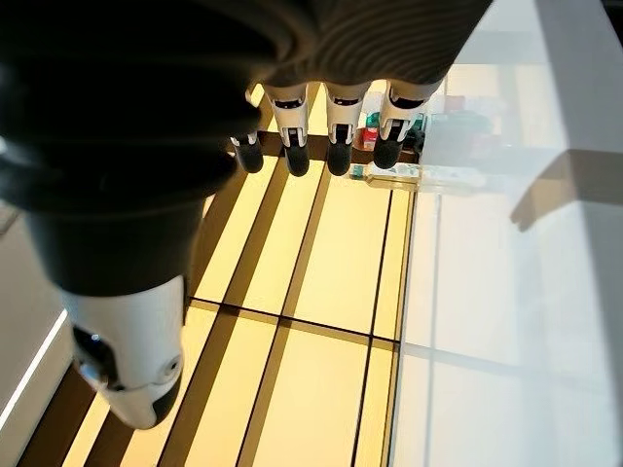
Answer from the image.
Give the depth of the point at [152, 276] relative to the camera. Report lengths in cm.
approx. 6.6 cm

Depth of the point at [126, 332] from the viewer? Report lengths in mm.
approx. 69 mm

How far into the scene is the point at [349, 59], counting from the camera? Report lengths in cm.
approx. 7.6 cm

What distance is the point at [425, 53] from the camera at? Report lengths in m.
approx. 0.076 m

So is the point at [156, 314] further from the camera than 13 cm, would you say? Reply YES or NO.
NO

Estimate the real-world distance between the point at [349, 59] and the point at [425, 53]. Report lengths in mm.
approx. 19 mm

